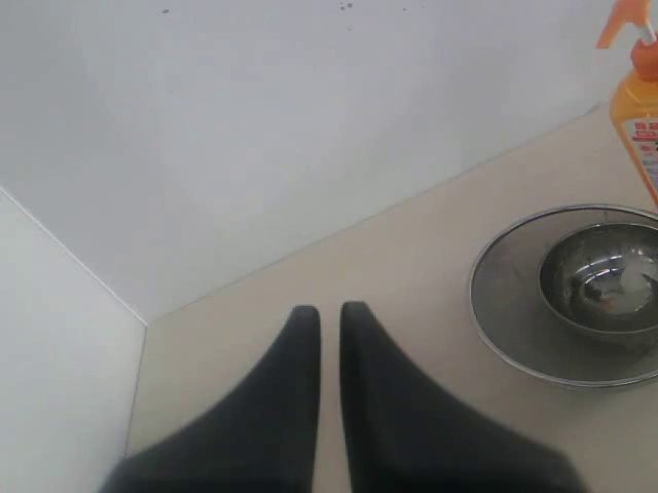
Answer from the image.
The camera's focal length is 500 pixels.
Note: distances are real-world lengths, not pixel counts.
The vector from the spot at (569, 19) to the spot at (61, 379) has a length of 78.8 cm.
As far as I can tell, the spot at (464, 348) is 54.2 cm from the camera.
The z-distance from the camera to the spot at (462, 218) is 69.1 cm.
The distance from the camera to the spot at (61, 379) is 63.0 cm.
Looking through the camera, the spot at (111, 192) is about 69.5 cm away.
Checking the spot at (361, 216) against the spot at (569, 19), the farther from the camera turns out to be the spot at (361, 216).
